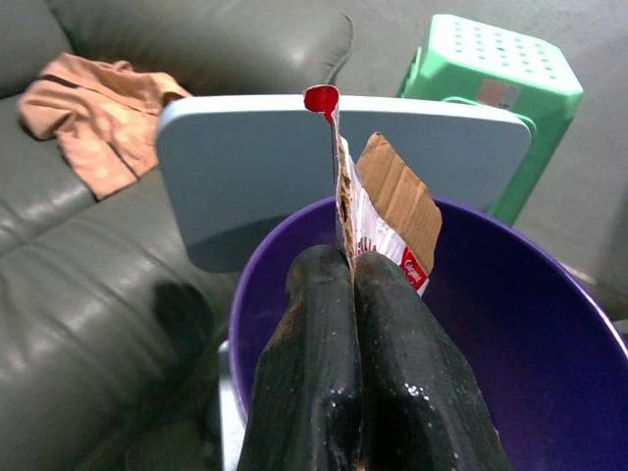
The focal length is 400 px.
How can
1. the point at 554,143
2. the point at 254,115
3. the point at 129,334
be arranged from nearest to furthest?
the point at 254,115 < the point at 129,334 < the point at 554,143

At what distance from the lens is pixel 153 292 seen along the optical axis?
1.433ft

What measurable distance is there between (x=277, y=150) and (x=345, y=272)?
29.1cm

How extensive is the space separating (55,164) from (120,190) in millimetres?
100

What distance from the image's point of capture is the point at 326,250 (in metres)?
0.092

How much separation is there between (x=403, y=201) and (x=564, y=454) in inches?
10.27

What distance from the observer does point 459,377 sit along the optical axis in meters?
0.060

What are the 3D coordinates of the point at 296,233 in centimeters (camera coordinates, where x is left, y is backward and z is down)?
(1.7, -32.5, -0.2)

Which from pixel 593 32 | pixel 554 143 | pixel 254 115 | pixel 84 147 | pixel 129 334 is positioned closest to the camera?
pixel 254 115

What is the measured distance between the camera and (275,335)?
70mm

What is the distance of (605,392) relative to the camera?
0.954 ft

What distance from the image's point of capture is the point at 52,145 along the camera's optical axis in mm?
580

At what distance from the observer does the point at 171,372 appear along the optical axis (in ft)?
1.477

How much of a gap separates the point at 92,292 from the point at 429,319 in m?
0.429

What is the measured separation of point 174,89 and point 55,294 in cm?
38.3

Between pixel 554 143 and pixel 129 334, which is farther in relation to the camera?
pixel 554 143

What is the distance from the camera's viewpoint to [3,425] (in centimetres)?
33.9

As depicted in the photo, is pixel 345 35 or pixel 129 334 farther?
pixel 345 35

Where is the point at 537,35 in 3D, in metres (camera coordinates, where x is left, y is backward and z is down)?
(-0.474, -0.855, -0.431)

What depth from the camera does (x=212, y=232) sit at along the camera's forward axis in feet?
1.310

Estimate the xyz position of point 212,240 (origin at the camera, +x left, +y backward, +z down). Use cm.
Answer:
(10.7, -40.6, 0.6)

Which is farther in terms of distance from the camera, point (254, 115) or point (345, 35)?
point (345, 35)

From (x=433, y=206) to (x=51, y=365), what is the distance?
1.226 feet
